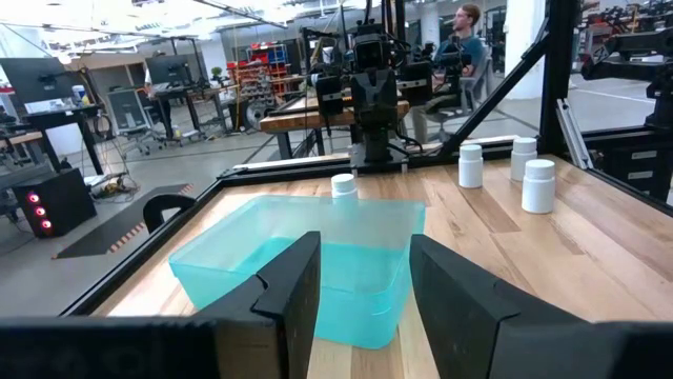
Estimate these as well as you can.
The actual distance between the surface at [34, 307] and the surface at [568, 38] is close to nine feet.
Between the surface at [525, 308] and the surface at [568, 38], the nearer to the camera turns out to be the surface at [525, 308].
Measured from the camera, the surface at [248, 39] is fifteen feet away.
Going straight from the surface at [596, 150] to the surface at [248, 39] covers sixteen feet.
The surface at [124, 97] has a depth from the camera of fifteen feet.
